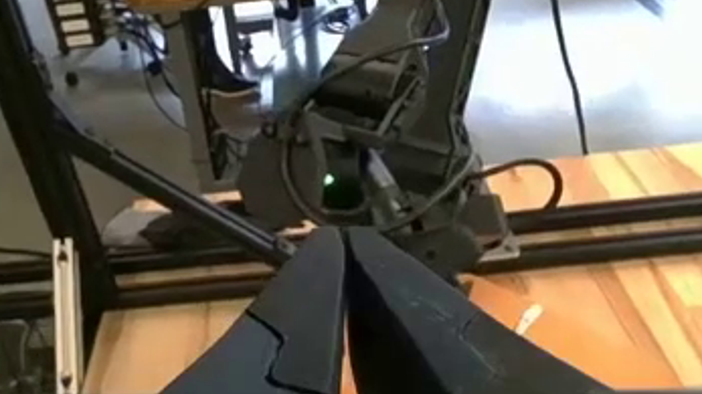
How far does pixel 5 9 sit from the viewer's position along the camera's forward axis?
0.488 meters

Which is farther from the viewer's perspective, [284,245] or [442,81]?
[284,245]

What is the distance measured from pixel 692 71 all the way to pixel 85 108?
2.552 m

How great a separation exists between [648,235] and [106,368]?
1.888ft

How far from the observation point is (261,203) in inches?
17.01

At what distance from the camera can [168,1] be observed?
1.543 m

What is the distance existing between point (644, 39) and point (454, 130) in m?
2.837

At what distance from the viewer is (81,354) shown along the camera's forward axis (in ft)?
2.074

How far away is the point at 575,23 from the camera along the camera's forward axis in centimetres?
318.5

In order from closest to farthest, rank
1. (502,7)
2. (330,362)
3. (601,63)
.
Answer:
(330,362)
(601,63)
(502,7)

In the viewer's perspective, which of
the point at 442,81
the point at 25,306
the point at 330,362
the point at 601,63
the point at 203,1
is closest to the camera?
the point at 330,362

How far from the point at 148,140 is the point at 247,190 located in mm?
2253

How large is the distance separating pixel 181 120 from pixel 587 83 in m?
1.661

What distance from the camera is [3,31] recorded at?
49.5 centimetres

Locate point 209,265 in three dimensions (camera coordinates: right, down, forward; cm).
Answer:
(-16.0, 7.6, 73.4)

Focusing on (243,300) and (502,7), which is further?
(502,7)

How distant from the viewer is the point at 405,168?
0.513 meters

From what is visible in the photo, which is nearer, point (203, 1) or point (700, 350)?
point (700, 350)

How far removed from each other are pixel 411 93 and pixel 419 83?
0.036ft

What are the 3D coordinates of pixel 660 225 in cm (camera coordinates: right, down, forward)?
(33.2, 2.9, 74.6)

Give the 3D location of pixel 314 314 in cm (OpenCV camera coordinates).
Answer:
(-0.4, 1.3, 7.4)

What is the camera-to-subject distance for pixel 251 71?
283.3 centimetres

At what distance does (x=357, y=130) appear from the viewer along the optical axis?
464 millimetres
